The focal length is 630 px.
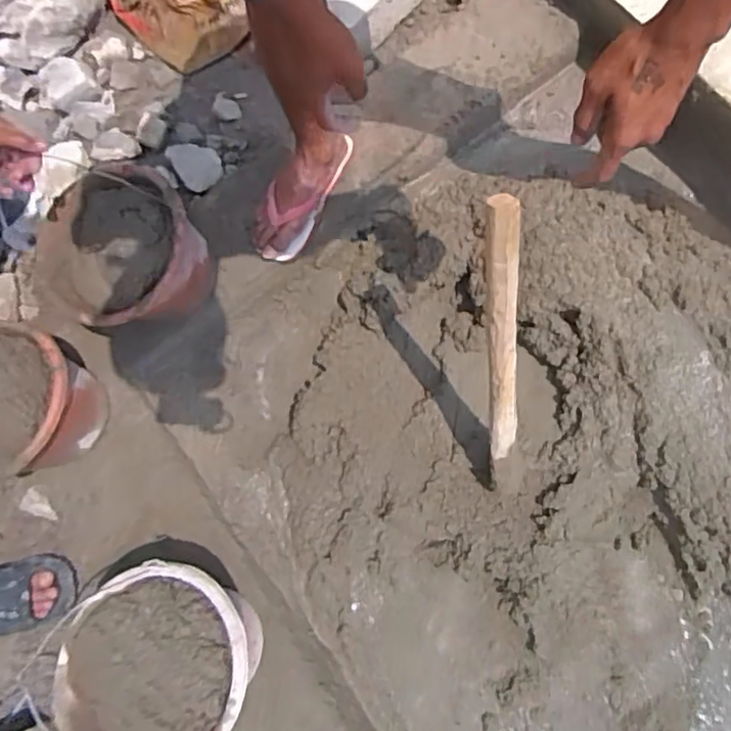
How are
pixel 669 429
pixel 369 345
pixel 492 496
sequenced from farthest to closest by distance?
pixel 369 345, pixel 492 496, pixel 669 429

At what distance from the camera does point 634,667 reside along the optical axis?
0.952 meters

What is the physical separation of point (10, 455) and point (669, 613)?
977mm

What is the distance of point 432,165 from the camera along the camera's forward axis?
3.650 ft

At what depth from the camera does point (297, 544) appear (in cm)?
108.3

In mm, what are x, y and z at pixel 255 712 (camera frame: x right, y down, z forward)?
(-137, 482, 976)

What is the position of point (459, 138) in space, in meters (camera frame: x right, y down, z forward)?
(0.172, -0.401, 1.083)

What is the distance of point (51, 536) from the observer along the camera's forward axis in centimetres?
116.8

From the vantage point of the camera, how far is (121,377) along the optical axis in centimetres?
114.9

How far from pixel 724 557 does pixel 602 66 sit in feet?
2.629

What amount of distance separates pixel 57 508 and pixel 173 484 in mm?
188

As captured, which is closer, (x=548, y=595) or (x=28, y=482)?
(x=548, y=595)

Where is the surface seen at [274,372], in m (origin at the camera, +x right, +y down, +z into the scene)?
(-0.145, 0.008, 1.202)

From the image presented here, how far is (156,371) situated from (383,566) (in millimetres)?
501

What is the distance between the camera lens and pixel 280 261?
111.3 centimetres

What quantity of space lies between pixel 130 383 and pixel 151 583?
1.208 ft

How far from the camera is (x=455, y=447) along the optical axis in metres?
1.043

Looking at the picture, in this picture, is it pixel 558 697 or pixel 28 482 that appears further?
pixel 28 482

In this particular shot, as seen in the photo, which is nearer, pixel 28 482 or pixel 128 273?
pixel 128 273

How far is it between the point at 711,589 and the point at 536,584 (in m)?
0.284

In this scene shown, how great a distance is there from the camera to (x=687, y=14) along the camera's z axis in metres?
0.371

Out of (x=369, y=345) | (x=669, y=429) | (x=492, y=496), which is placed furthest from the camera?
(x=369, y=345)

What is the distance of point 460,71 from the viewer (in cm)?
109.7
